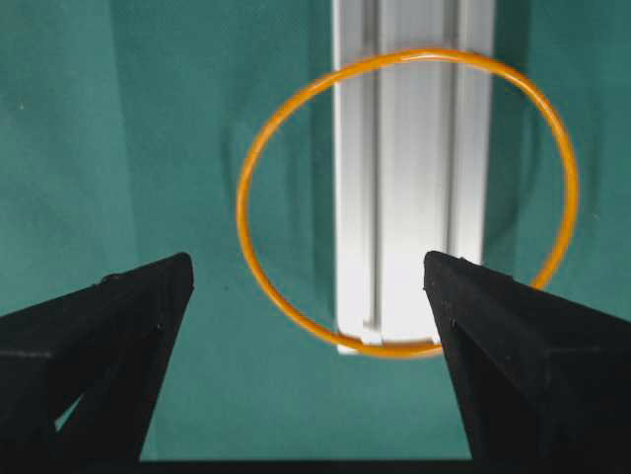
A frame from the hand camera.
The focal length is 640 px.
1. Guess how far the point at x=248, y=370 is from the lens. Measure in centimeters.
Its depth is about 31.6 cm.
2. Work out how far the point at x=248, y=370 is from the point at x=320, y=384. Measure in centimeters.
3.7 cm or so.
3. From the camera, how far is the point at x=500, y=455? Measure in centimeters.
That's 11.7 cm.
4. How far does the point at x=586, y=155 lie from the point of view of this shot? Measure in centimeters.
I'd say 27.8 cm.
5. How far into the scene is the point at x=302, y=164, counting from the camera? Measure in centimeters.
It's roughly 28.0 cm from the lens.
6. How distant is the point at x=302, y=164 from the point at x=500, y=455? Measure in centimeters.
Approximately 18.3 cm.
7. Give me the range from the camera to the point at x=152, y=147. Measure in centimeters.
The point at x=152, y=147 sits about 27.8 cm away.
